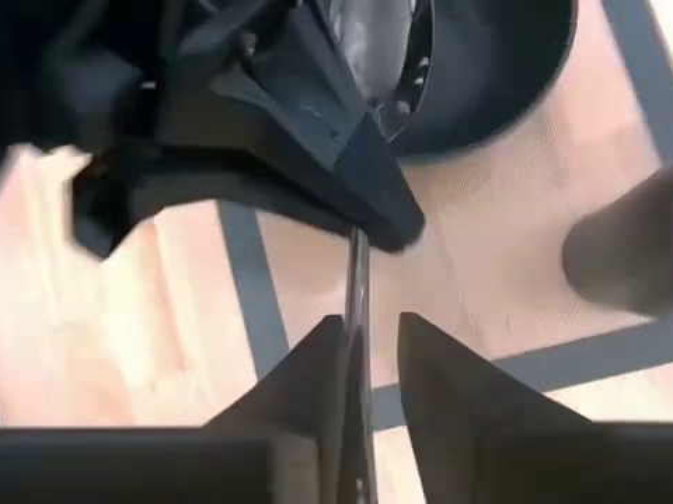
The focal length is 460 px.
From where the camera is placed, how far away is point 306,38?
0.113 metres

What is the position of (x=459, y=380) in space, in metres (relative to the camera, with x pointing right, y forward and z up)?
(0.019, 0.072, -0.020)

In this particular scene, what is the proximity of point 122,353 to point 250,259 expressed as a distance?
10.9 cm

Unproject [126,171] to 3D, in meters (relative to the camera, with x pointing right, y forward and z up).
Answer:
(-0.061, 0.132, 0.023)

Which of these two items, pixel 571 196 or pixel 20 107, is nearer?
pixel 20 107

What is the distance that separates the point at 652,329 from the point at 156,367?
12.07 inches

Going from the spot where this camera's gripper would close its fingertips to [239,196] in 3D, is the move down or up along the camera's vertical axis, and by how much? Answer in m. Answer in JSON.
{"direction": "up", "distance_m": 0.035}

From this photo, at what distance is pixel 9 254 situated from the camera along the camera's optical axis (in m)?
0.324

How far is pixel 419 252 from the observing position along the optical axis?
0.285 meters

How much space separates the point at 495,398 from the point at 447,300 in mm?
218

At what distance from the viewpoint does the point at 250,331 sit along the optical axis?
0.295 metres

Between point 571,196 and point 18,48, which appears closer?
point 18,48

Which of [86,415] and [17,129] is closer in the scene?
[17,129]

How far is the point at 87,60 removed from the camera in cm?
10.5

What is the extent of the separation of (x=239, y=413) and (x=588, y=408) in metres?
0.265

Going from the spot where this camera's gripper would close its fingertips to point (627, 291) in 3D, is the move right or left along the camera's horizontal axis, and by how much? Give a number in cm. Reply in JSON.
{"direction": "right", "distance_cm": 12.0}

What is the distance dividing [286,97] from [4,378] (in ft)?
1.084

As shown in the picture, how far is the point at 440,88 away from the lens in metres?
0.283

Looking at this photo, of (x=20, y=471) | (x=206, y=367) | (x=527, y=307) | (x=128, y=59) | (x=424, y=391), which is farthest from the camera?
(x=206, y=367)

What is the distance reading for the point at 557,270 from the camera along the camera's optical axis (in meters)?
0.273

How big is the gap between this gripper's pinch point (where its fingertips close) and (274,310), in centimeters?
19.2

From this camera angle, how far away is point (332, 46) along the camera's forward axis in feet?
0.382

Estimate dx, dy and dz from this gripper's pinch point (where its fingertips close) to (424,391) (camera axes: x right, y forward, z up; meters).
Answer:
(0.008, -0.023, -0.007)

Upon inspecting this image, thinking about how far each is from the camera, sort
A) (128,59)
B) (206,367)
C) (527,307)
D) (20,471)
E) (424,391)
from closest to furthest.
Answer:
1. (20,471)
2. (424,391)
3. (128,59)
4. (527,307)
5. (206,367)

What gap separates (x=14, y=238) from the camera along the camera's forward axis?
32.5 centimetres

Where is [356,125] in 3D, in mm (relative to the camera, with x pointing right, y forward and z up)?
(5, 118, 33)
